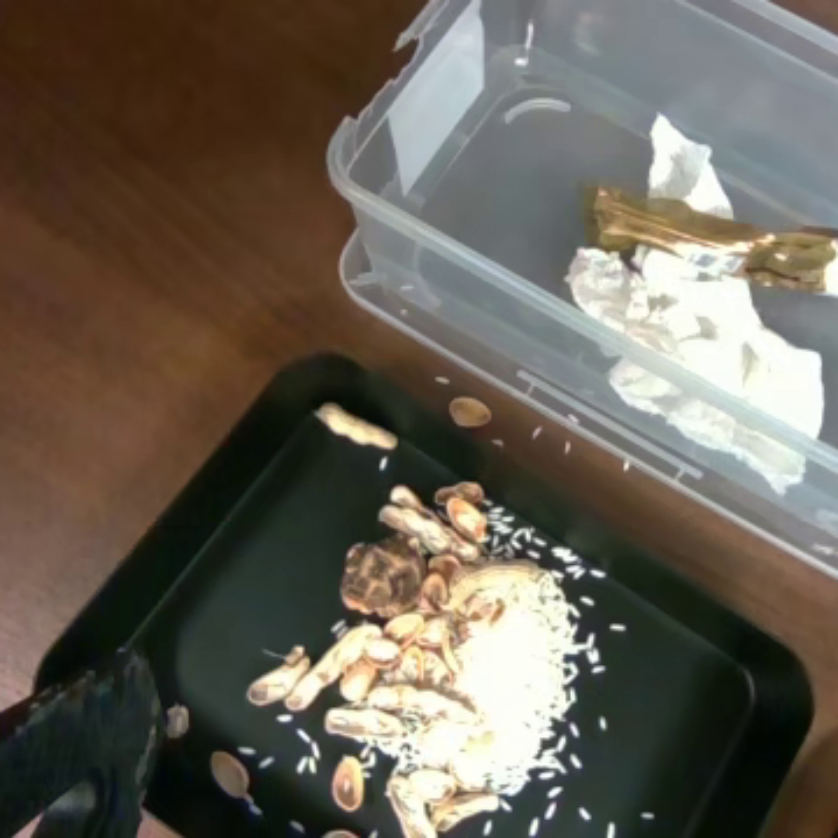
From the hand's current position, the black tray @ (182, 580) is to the left.
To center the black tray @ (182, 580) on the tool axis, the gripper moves 15.3 centimetres to the left and 13.6 centimetres down.
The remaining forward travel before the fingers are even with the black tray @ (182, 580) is 19.5 centimetres.
